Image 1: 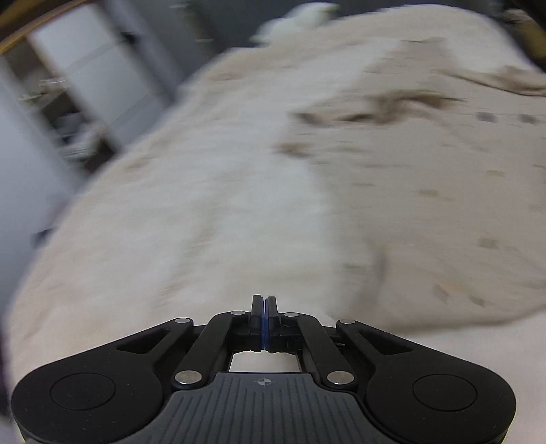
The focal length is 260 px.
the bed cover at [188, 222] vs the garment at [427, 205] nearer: The garment.
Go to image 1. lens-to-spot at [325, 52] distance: 29.7 inches.
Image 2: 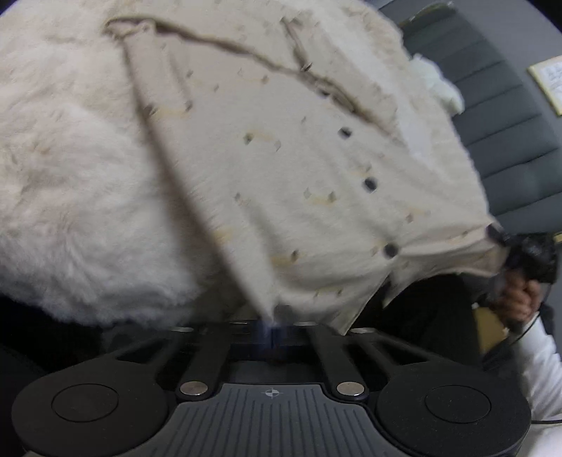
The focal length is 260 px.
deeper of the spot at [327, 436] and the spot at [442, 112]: The spot at [442, 112].
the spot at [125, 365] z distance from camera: 2.5 inches.
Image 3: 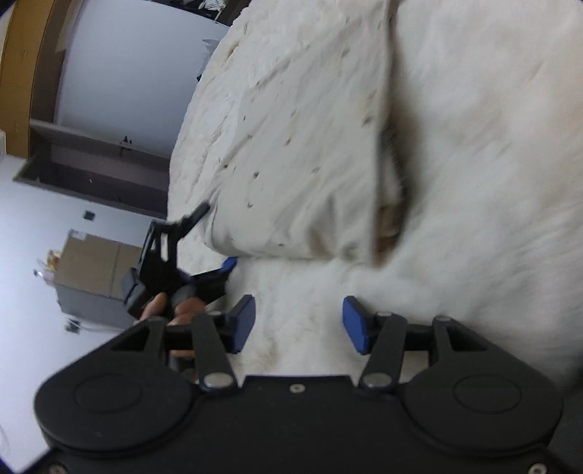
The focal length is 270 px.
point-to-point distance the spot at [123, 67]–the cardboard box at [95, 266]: 72.4 inches.
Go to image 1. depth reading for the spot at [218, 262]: 10.1 inches.
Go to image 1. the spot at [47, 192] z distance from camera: 51.8 inches.
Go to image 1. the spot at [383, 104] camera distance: 13.2 inches.
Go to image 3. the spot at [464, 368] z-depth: 2.2 inches.
